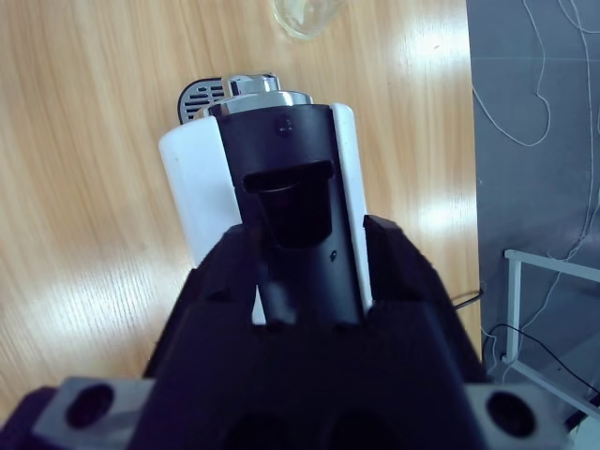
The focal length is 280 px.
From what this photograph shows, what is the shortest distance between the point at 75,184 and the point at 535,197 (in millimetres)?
2086

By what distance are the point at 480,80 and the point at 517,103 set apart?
0.299 metres

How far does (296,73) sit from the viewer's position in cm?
32.0

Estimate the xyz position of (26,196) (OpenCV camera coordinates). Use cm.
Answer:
(-26.4, -3.9, 25.4)

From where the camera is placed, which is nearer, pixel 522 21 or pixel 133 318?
pixel 133 318

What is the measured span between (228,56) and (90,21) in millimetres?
126

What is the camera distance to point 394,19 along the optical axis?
348 millimetres

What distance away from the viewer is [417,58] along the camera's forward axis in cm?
36.8

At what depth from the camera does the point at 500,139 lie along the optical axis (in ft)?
4.708

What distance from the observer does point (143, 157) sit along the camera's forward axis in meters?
0.283

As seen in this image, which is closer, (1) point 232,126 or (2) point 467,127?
(1) point 232,126

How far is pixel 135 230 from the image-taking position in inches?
11.45

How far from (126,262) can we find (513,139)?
1.828 meters

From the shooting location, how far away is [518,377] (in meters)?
1.830

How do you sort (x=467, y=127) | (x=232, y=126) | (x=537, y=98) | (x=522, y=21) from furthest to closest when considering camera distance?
1. (x=537, y=98)
2. (x=522, y=21)
3. (x=467, y=127)
4. (x=232, y=126)

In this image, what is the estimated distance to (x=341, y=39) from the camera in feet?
1.085

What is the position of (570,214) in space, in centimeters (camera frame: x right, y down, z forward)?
(172.8, -15.9, 179.8)
